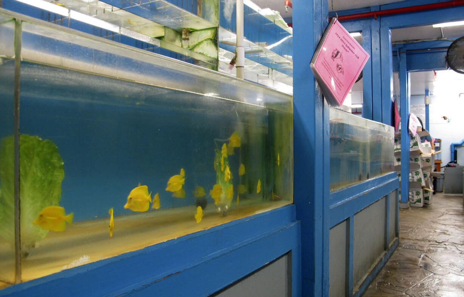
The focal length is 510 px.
Prompt: I'm about to grab the pink spiral-bound booklet at (337, 62). How wide is it?
Response: Approximately 0.23 metres.

Prompt: Depth reading at the pink spiral-bound booklet at (337, 62)?
Response: 2.16 metres.

